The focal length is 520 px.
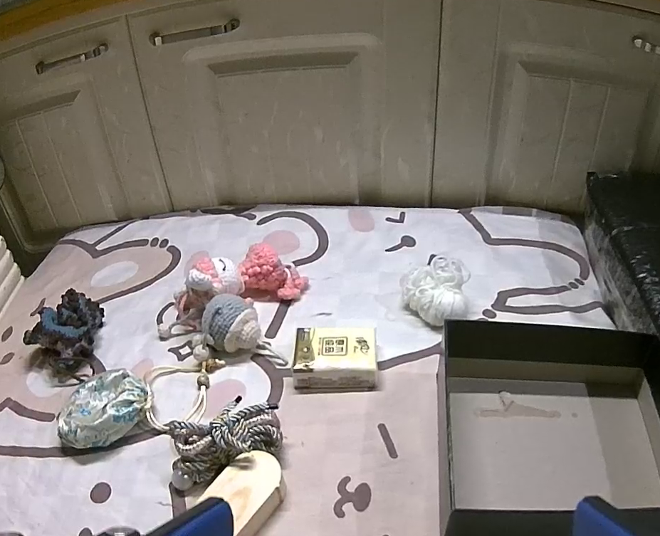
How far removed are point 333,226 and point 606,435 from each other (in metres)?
0.401

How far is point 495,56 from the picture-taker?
544 mm

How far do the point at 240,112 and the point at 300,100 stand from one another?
75 mm

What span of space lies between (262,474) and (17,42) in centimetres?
60.0

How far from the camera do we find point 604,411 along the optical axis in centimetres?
41.7

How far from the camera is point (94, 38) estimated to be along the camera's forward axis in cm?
56.0

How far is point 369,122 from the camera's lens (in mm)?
621

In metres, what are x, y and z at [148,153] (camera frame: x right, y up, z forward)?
(-0.243, 0.159, 0.671)

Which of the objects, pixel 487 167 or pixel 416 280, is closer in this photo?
pixel 416 280

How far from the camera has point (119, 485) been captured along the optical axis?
40.0 centimetres

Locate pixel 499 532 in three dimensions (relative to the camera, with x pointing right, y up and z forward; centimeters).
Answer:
(10.8, -17.0, 30.0)

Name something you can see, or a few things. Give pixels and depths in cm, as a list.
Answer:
- block (248, 504): 35.6 cm
- empty black box (560, 440): 39.8 cm

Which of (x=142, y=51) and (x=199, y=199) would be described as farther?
(x=199, y=199)

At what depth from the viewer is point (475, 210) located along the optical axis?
66.0 cm

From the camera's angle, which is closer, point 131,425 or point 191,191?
point 131,425

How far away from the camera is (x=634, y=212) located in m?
0.524

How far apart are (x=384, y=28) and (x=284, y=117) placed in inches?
6.36

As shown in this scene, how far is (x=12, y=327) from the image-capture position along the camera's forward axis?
0.597 metres
